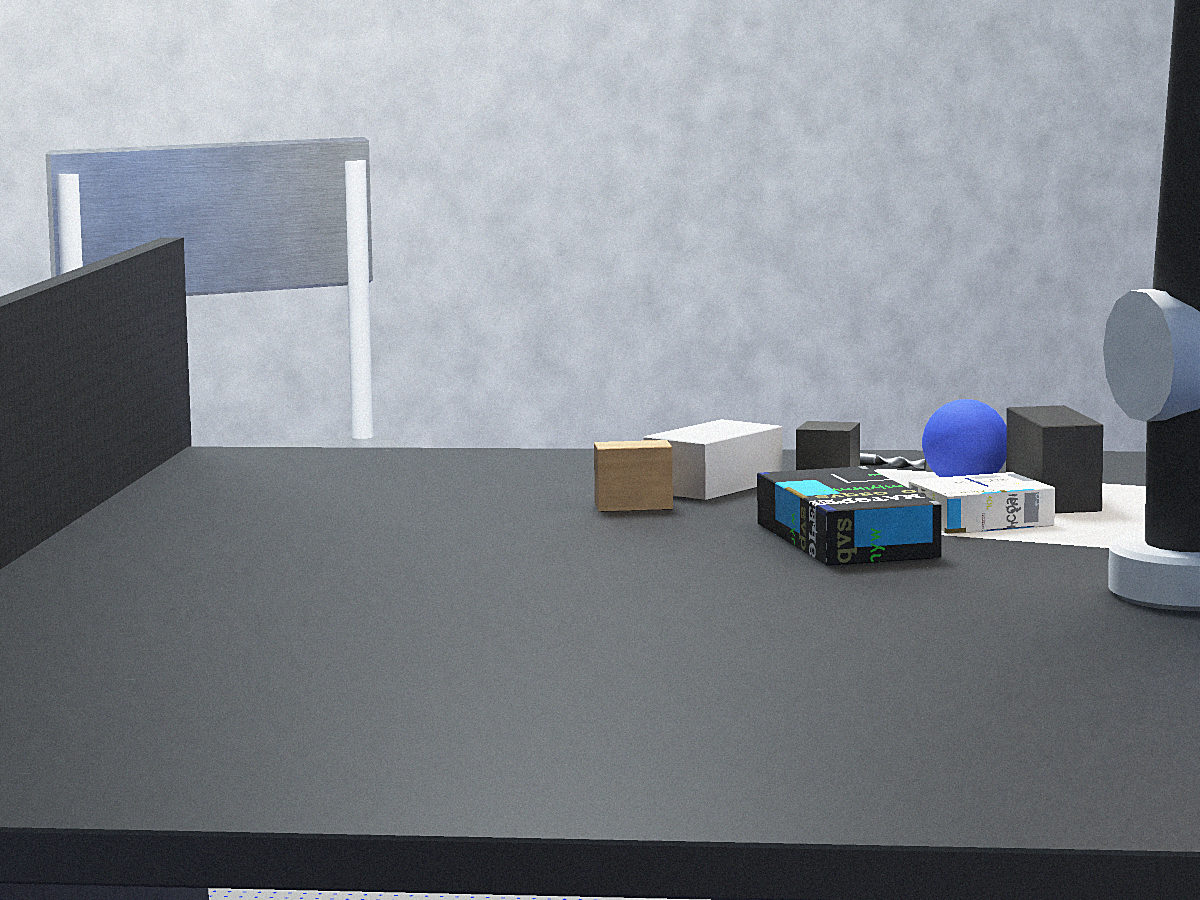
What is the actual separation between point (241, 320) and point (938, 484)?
261.6cm

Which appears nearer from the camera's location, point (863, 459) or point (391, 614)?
point (391, 614)

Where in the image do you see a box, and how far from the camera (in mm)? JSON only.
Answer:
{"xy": [849, 515], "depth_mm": 2075}

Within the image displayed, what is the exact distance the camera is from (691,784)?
1538 mm

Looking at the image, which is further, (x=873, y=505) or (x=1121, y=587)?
(x=873, y=505)

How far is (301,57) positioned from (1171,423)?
9.634 ft

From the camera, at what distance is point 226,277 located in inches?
146.97

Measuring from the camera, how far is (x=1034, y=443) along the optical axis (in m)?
2.266

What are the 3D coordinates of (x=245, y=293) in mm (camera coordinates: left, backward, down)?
(564, -4689, -249)

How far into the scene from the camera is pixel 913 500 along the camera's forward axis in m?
2.103

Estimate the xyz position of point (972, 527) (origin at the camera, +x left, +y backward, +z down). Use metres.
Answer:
(-0.277, -2.186, 0.058)

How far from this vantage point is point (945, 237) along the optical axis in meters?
5.260

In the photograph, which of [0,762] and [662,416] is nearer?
[0,762]

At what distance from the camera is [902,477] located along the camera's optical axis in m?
2.420

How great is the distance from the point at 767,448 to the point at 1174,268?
55.1 cm

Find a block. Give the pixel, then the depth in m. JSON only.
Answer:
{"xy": [633, 475], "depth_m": 2.290}

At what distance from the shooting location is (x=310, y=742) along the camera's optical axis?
1631 millimetres

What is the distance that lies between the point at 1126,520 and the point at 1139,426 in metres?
3.344

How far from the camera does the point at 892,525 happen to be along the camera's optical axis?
2.084 meters
